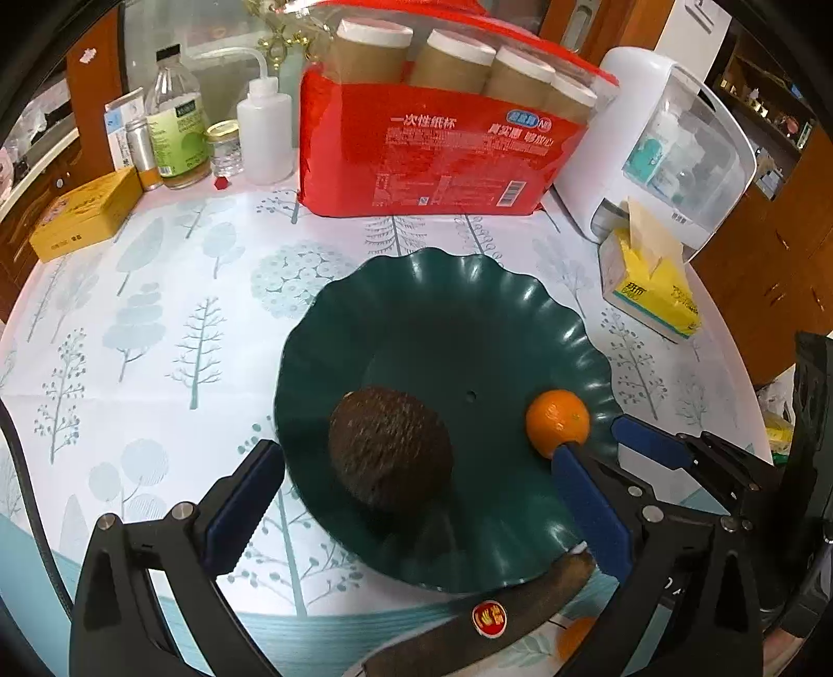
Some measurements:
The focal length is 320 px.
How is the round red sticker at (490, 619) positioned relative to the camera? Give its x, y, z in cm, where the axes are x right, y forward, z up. (4.0, 12.4, -14.2)
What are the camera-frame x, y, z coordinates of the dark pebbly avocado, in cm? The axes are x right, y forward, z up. (-1.0, 13.2, -4.4)
